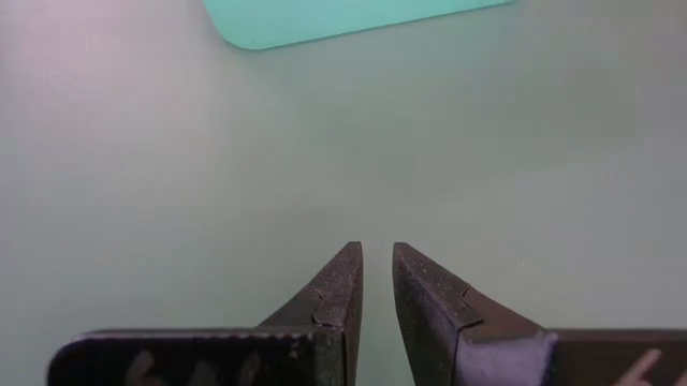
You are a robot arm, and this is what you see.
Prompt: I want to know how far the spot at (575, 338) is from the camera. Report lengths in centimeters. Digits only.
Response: 3.5

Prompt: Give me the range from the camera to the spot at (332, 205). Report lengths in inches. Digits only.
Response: 5.6

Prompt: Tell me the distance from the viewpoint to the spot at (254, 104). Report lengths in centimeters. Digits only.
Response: 15.7

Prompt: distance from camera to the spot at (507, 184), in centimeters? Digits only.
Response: 15.2

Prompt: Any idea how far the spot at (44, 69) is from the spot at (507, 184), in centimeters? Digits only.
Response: 21.4

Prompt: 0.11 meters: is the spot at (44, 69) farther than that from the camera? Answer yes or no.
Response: yes

